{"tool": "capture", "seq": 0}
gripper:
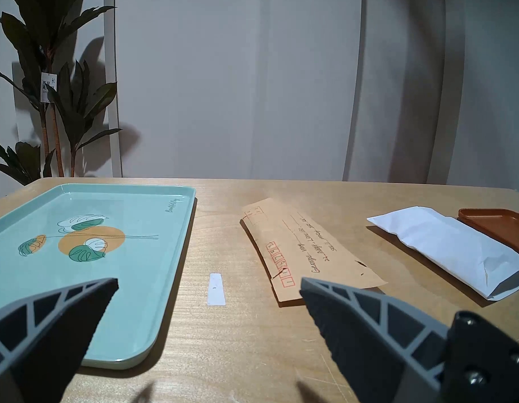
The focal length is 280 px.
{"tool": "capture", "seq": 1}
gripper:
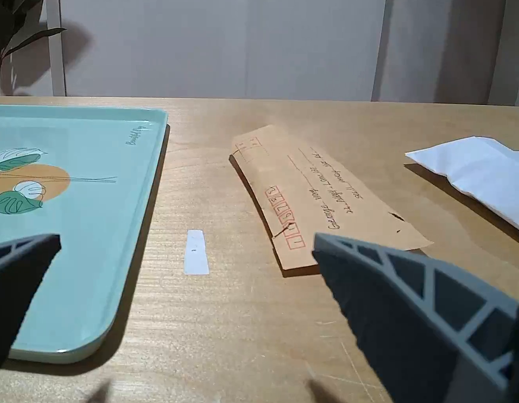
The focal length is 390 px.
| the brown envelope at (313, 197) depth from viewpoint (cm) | 27.6 |
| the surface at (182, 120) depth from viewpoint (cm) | 45.7 |
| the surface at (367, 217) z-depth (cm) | 26.7 |
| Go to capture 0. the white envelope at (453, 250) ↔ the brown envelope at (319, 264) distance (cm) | 16.4 |
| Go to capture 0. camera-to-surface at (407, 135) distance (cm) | 188.9 |
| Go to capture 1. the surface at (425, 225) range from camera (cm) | 29.9 |
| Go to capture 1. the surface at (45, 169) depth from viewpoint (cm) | 30.6 |
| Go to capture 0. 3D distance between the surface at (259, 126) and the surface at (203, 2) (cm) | 72.3 |
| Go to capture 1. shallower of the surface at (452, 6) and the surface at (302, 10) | surface at (302, 10) |
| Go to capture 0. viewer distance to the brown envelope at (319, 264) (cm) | 25.6 |
